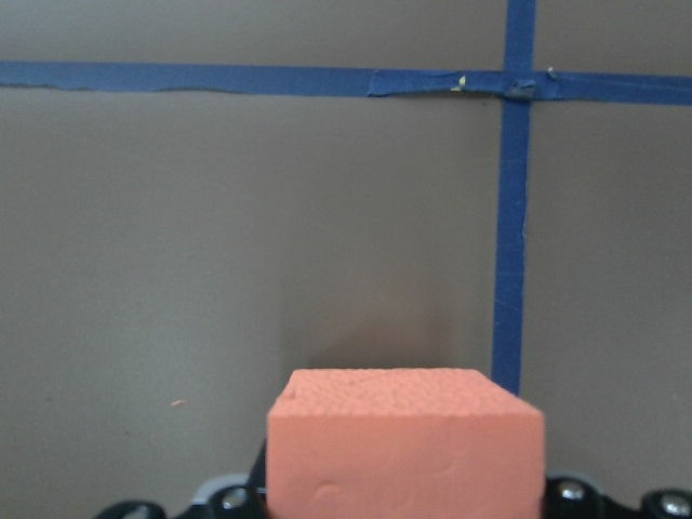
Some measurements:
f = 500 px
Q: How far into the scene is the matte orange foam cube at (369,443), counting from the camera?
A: 0.116 metres
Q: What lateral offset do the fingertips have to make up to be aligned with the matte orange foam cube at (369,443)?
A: Left by 0.007 metres
